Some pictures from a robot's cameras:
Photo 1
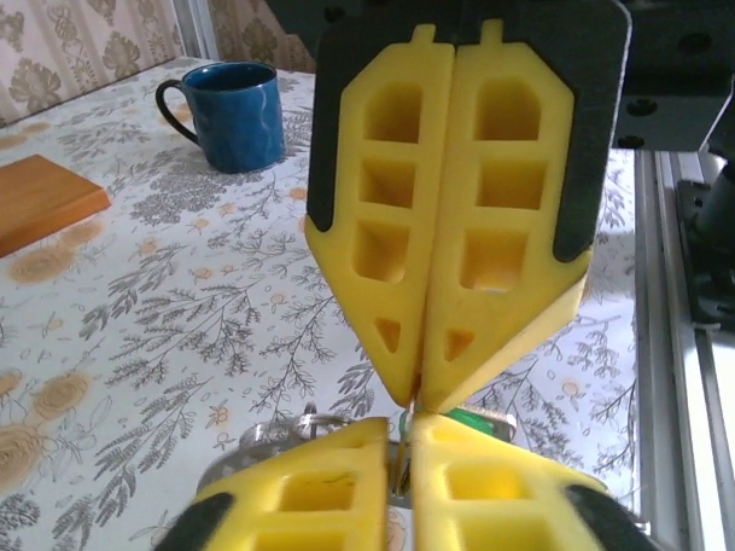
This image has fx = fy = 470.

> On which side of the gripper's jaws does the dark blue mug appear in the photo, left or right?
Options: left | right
left
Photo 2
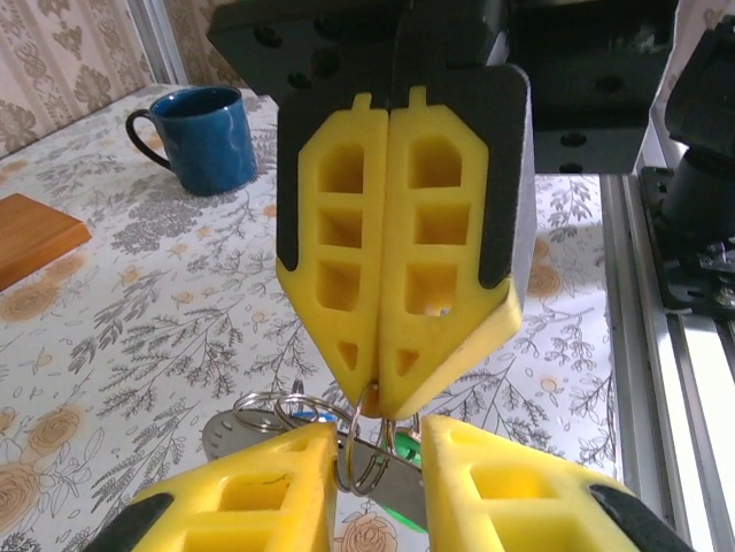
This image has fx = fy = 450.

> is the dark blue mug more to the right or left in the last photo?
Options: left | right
left
